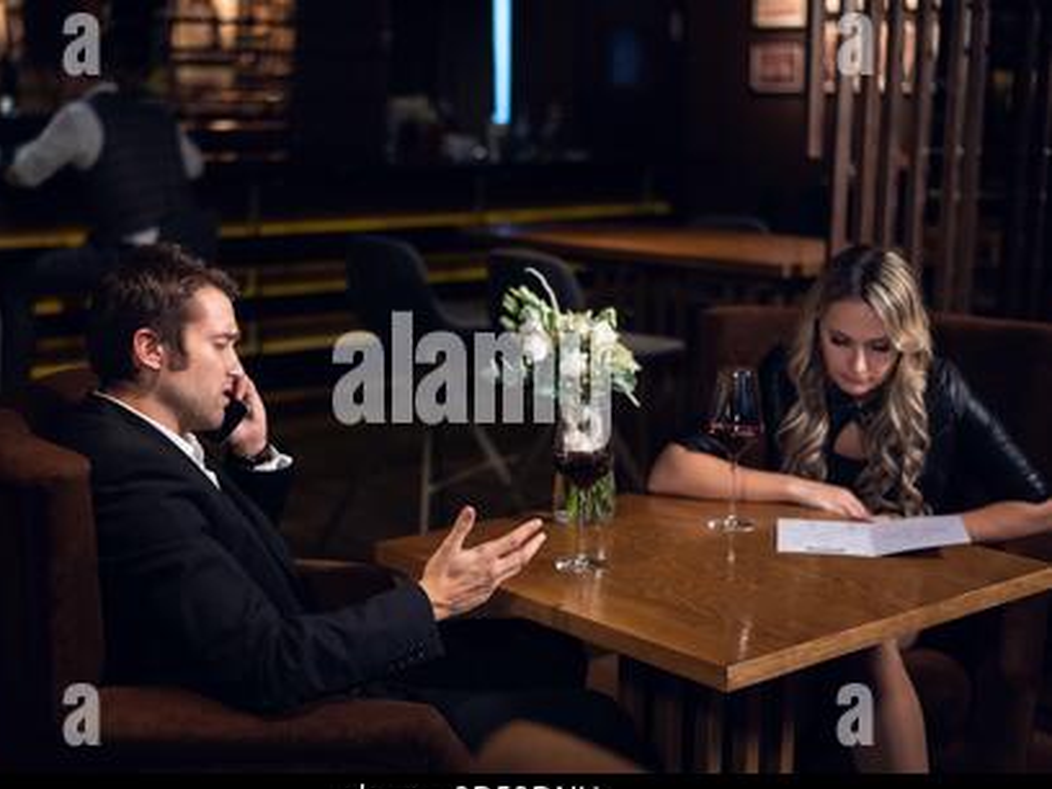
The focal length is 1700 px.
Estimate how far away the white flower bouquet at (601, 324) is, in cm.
247.1
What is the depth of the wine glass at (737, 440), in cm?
254.1
